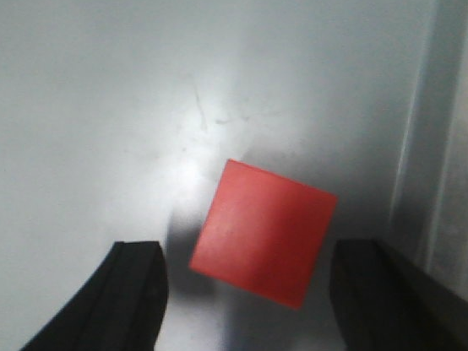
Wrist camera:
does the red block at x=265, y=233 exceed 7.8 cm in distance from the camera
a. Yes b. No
a. Yes
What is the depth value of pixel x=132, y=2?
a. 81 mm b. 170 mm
b. 170 mm
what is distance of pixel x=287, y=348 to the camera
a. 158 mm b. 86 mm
a. 158 mm
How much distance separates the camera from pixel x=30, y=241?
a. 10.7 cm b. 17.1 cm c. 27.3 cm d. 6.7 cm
b. 17.1 cm
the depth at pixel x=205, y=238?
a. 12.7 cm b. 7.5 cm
a. 12.7 cm
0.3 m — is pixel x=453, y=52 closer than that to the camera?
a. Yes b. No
a. Yes
